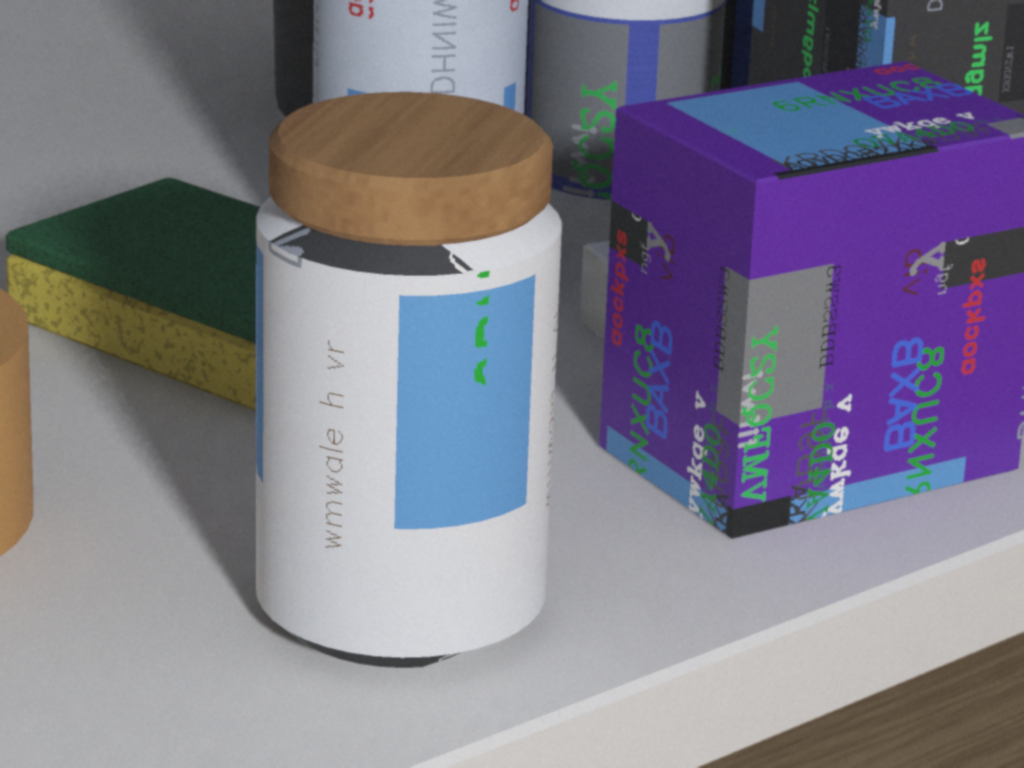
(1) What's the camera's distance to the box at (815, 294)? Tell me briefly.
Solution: Roughly 74.1 cm.
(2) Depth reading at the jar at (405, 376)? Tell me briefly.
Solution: Looks like 65.6 cm.
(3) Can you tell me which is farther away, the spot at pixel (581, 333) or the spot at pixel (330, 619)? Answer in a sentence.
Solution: The spot at pixel (581, 333) is the farther one.
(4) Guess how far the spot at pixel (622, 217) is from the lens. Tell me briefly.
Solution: Maybe 77.2 cm.
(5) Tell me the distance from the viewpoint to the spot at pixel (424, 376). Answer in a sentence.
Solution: I'd estimate 65.7 cm.
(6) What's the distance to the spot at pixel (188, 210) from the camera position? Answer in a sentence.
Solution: That's 88.0 cm.
